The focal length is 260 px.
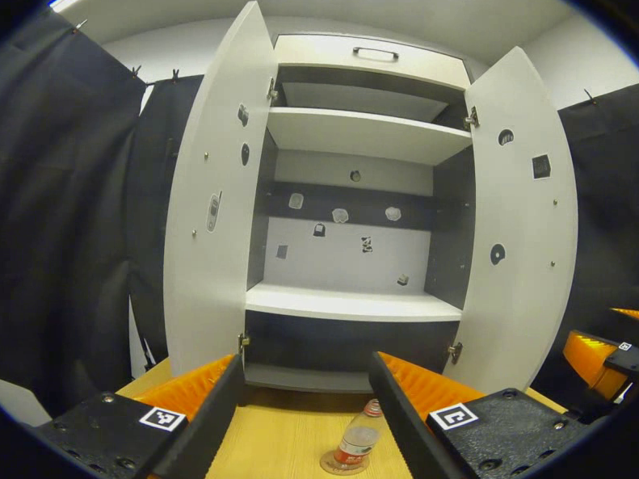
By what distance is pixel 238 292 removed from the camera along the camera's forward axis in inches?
17.25

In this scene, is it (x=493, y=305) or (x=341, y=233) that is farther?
(x=341, y=233)

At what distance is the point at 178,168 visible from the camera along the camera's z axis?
0.758 ft

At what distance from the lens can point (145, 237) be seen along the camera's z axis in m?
0.942

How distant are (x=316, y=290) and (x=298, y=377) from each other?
275 mm

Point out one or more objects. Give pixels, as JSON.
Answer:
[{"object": "upright bottle", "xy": [356, 444]}]

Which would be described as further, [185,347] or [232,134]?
[232,134]

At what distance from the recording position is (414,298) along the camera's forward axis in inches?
25.92

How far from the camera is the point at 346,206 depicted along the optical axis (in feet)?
2.560

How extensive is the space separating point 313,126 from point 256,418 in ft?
2.707

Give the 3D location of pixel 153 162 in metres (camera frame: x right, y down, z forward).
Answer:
(-0.765, -0.401, 0.971)

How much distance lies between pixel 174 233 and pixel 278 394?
60.4 cm

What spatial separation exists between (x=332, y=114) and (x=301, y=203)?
339 mm

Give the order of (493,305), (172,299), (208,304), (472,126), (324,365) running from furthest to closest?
(324,365) → (472,126) → (493,305) → (208,304) → (172,299)

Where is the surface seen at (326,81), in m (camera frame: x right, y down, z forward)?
(0.027, -0.495, 0.590)

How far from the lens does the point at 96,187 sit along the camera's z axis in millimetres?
712

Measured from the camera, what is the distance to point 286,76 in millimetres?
575

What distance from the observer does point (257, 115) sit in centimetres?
43.8
